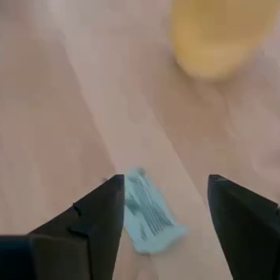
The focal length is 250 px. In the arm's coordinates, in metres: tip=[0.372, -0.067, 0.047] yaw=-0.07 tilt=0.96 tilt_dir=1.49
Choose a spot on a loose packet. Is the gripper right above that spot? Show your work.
Loose packet: pixel (148, 211)
Where the gripper would land: (157, 220)
Gap right in the picture ≈ -0.005 m
Gap up in the picture ≈ 0.005 m
Picture right, in the arm's axes = (cos(yaw), sin(yaw)) = (cos(-0.07), sin(-0.07)) = (0.998, -0.070)
Picture up, in the arm's axes = (-sin(yaw), cos(yaw)) = (0.070, 0.998)
Move = gap right × picture right + gap up × picture up = -0.005 × (0.998, -0.070) + 0.005 × (0.070, 0.998) = (-0.005, 0.005) m
New position = tip + move = (0.372, -0.067) + (-0.005, 0.005) = (0.367, -0.062) m
Distance to move = √((-0.005)² + 0.005²) = 0.007 m
Lined up (within 0.02 m)? 0.007 < 0.02, so yes
